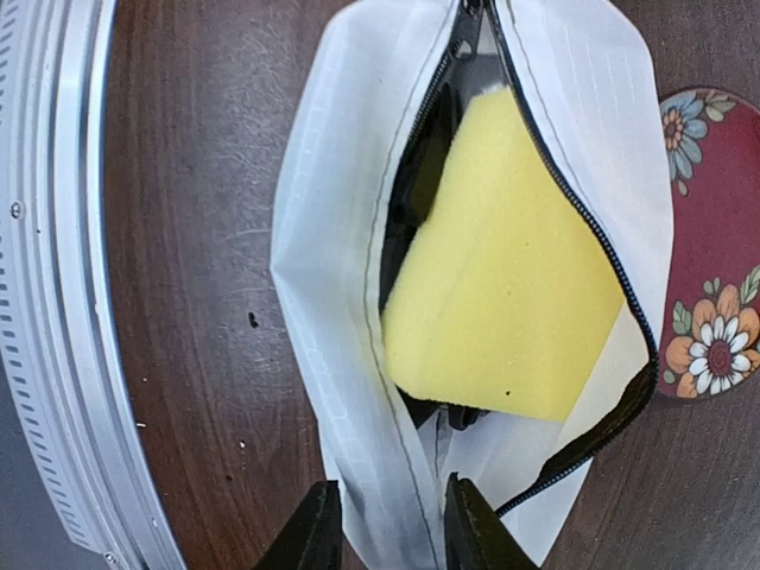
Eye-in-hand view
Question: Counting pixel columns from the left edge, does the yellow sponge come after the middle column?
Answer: yes

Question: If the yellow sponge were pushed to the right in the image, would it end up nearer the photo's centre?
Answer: no

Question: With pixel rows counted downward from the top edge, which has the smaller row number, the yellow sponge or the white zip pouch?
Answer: the white zip pouch

